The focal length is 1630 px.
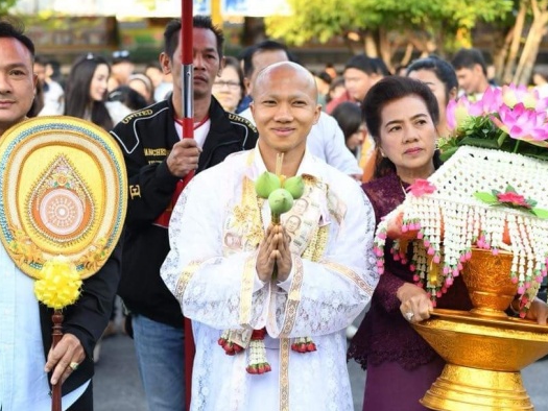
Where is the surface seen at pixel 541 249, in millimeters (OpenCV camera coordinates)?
(789, 131, 4832)

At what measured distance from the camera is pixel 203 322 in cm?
526

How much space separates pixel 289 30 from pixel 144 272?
3691 cm

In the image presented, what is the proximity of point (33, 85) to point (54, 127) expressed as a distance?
30 cm

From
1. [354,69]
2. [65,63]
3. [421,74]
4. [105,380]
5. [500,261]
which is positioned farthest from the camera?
[65,63]

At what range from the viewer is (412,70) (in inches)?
357

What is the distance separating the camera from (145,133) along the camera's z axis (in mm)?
6617

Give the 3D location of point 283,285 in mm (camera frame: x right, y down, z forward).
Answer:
(29, 250, 5115)

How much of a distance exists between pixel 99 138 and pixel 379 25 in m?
36.6

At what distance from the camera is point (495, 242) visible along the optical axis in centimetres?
488

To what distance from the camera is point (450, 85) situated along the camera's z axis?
346 inches

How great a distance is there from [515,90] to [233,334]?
1.20 m

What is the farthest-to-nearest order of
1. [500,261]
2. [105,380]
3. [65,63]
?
1. [65,63]
2. [105,380]
3. [500,261]

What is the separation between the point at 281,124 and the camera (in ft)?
17.8

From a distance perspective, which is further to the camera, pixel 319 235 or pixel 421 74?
pixel 421 74

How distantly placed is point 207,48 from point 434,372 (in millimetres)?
1906

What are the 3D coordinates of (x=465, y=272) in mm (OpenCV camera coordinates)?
(604, 213, 5169)

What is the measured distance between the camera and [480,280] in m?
5.09

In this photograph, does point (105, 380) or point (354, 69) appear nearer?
point (105, 380)

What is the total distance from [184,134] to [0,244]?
133 cm

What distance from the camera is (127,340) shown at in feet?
42.9

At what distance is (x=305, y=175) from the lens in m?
5.46
